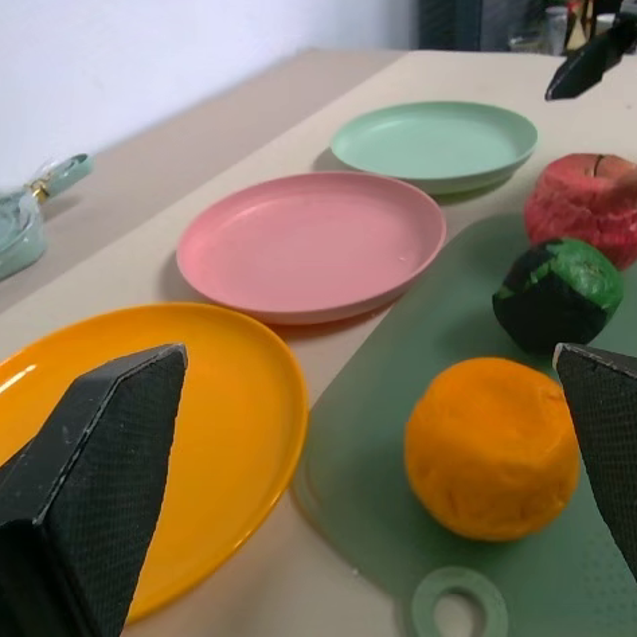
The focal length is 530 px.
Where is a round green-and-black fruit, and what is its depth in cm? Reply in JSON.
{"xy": [559, 293], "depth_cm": 25.3}
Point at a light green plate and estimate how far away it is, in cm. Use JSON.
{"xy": [446, 147], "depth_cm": 51.8}
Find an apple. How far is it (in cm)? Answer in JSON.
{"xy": [593, 199], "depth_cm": 29.4}
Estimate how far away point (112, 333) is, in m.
0.33
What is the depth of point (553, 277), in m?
0.25
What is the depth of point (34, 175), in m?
0.57
